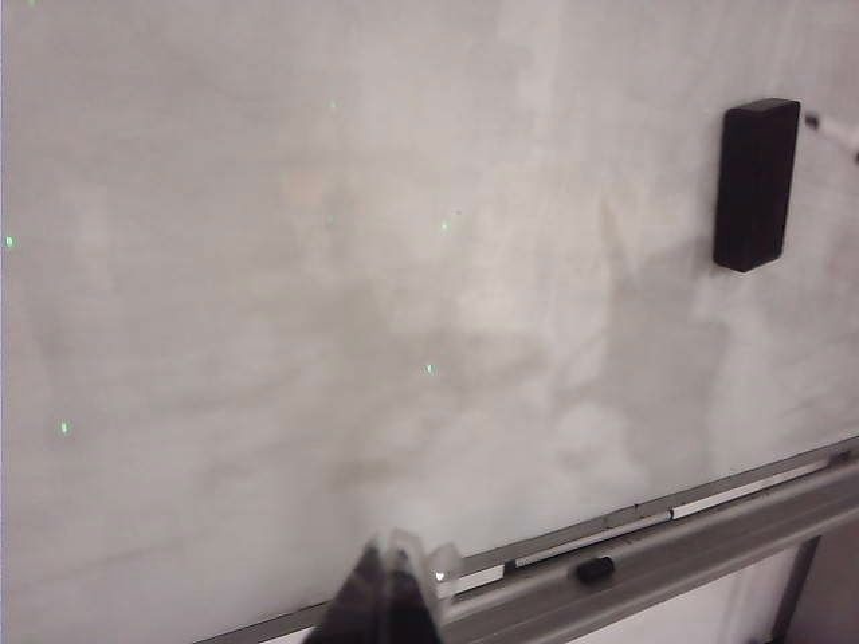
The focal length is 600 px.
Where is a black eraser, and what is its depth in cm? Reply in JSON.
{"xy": [754, 184], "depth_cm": 45.0}
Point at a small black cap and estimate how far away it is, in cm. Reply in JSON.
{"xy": [593, 568], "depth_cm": 54.6}
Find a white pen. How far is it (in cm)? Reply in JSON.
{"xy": [591, 540], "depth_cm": 56.6}
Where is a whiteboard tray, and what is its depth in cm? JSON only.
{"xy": [725, 530], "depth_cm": 62.0}
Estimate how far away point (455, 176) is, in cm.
36.7
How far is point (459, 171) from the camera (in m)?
0.367
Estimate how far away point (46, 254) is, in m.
0.288
